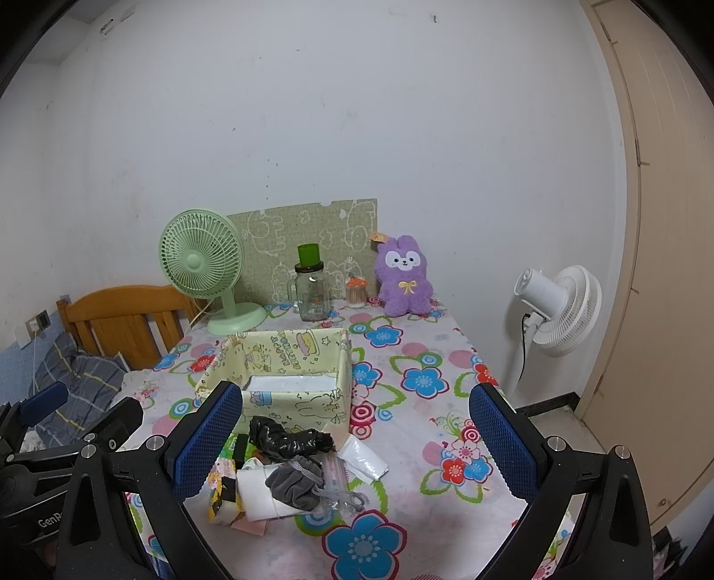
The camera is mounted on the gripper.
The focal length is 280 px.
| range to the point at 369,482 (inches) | 11 |
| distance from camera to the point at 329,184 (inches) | 27 |
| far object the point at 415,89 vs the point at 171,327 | point at 171,327 |
